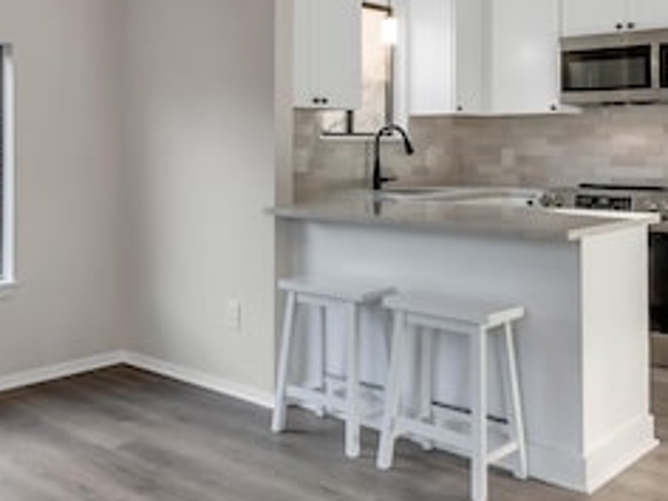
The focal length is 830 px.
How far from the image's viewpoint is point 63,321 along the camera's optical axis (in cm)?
434

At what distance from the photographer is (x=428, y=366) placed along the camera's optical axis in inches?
141

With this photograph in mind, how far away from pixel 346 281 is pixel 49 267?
5.31 ft

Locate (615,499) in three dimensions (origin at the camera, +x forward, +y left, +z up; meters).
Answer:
(3.13, -0.93, -0.82)

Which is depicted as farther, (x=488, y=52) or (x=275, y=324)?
(x=488, y=52)

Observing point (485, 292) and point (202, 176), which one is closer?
point (485, 292)

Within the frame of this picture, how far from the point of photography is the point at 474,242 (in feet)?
11.1

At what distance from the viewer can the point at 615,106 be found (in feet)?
17.4

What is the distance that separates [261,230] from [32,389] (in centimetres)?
143

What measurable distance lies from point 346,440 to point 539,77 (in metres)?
3.05

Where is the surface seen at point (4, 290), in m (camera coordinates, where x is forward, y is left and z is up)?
(4.03, 1.65, -0.19)

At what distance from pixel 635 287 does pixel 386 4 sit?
9.34ft

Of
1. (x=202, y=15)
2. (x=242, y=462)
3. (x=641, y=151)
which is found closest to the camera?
(x=242, y=462)

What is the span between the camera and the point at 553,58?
17.8ft

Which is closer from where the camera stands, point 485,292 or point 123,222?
point 485,292

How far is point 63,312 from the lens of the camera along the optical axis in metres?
4.34

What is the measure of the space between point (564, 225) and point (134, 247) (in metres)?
2.35

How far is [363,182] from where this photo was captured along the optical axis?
17.2ft

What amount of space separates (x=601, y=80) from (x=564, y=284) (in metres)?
2.50

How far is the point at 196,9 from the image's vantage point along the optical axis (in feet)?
13.0

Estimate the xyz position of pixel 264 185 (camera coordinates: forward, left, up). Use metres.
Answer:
(3.79, 0.33, 0.31)

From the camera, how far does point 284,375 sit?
3.62 meters

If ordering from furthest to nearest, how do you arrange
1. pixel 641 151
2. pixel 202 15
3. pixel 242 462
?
pixel 641 151, pixel 202 15, pixel 242 462
